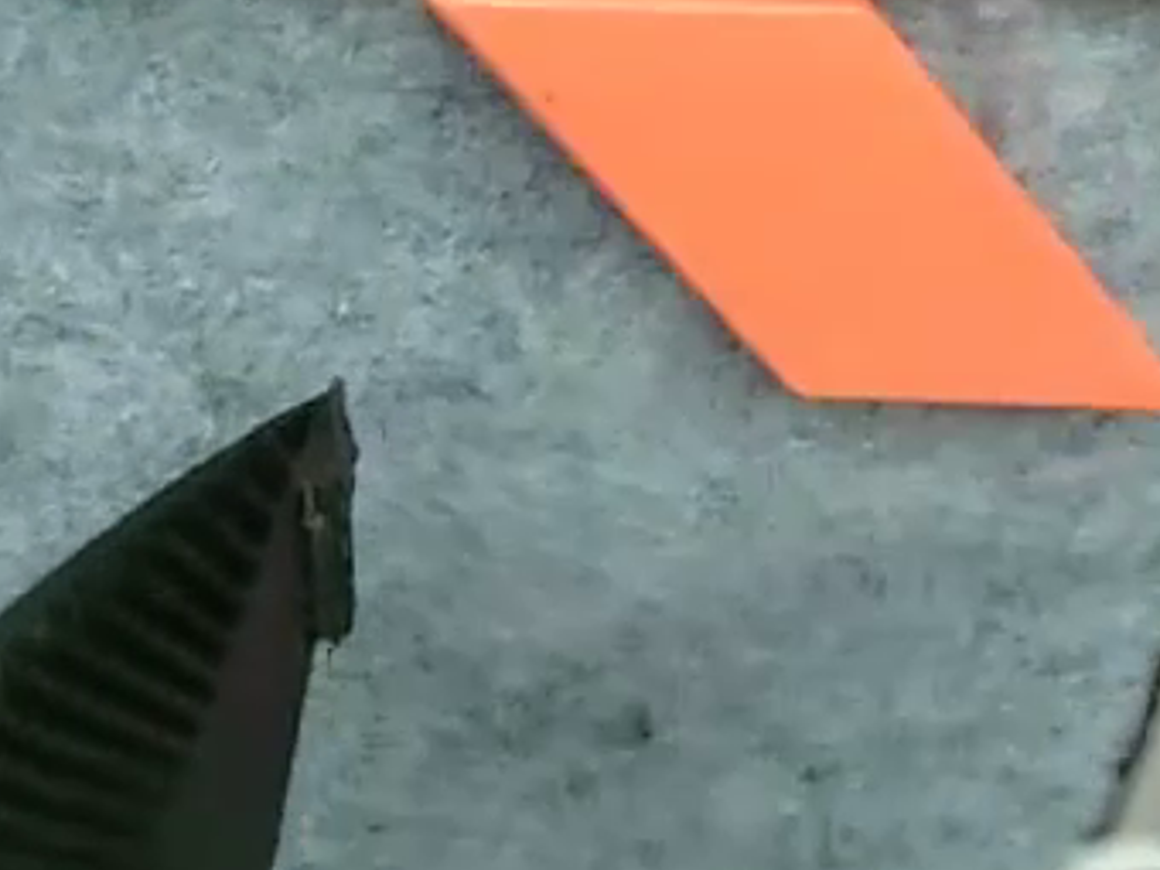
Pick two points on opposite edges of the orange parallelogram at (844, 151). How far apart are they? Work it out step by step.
Actual span ≈ 2.5 cm
Endpoints: (694, 293), (928, 73)
Span in the image = sqrt((928 - 694)^2 + (293 - 73)^2) = 321 px
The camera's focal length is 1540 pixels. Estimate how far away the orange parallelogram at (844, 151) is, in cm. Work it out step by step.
Depth = focal length * actual span / span in the image = 1540 * 2.5 / 321 = 12.0 cm
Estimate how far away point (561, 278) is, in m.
0.138
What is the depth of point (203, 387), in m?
0.144
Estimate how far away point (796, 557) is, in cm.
15.0
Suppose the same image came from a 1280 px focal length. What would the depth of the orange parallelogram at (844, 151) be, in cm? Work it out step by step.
Depth = focal length * actual span / span in the image = 1280 * 2.5 / 321 = 10.0 cm
